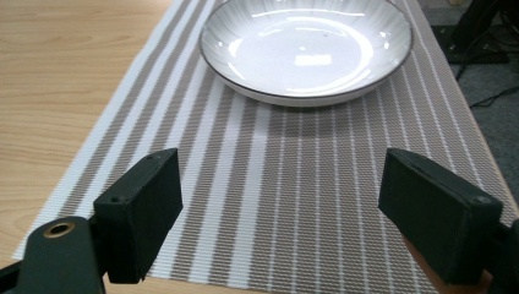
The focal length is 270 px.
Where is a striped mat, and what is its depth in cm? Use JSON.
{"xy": [288, 178], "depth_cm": 18.3}
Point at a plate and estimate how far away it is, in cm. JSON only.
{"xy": [306, 47], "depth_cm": 25.9}
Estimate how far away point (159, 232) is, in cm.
7.8
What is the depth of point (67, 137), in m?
0.223
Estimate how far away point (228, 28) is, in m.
0.268
